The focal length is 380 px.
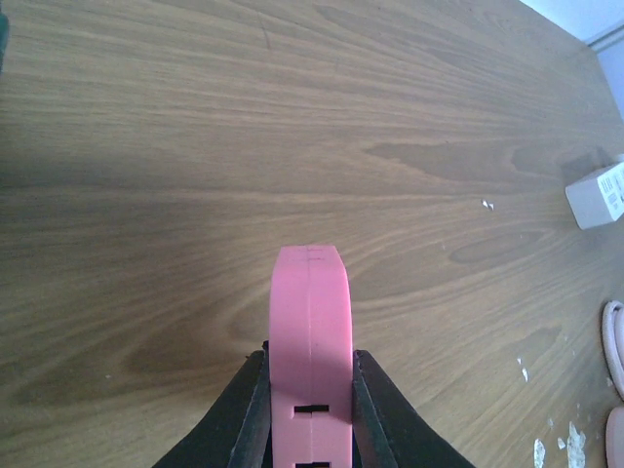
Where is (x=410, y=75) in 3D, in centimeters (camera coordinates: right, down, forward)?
(7.2, -11.7, 27.4)

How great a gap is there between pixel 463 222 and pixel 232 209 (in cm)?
17.4

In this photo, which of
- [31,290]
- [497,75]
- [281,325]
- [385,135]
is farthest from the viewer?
[497,75]

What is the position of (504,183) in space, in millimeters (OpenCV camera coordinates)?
(164, -46, 321)

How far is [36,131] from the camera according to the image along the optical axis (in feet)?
0.399

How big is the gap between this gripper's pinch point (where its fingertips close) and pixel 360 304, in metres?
0.094

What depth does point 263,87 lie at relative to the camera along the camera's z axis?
185mm

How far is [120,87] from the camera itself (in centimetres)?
14.2

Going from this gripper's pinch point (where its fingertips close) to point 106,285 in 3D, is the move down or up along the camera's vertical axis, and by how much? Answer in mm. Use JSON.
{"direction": "up", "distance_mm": 19}

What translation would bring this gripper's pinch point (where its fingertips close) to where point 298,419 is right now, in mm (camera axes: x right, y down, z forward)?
(-3, 3, -18)

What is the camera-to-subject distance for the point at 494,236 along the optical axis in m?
0.286

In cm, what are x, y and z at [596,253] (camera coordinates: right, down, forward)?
(31.5, 1.8, 41.7)

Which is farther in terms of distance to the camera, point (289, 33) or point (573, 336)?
point (573, 336)

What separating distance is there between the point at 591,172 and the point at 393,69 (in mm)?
385

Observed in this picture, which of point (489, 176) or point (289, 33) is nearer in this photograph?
point (289, 33)

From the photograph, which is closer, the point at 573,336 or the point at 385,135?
the point at 385,135

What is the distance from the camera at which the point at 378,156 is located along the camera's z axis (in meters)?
0.226

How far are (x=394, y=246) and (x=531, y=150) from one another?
260 millimetres

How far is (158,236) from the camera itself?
0.448 ft

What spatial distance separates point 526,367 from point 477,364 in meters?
0.061

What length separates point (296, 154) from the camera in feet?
0.613

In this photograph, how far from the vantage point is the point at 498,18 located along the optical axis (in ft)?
1.401

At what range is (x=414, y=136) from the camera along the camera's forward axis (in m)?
0.255

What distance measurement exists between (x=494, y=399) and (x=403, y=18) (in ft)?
0.908

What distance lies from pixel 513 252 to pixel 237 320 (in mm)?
242

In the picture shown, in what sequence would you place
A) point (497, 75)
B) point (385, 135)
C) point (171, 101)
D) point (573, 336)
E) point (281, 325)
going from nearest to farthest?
point (281, 325)
point (171, 101)
point (385, 135)
point (573, 336)
point (497, 75)

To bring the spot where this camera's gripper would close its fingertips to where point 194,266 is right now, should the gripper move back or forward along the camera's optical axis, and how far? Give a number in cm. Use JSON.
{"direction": "forward", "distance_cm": 4.6}
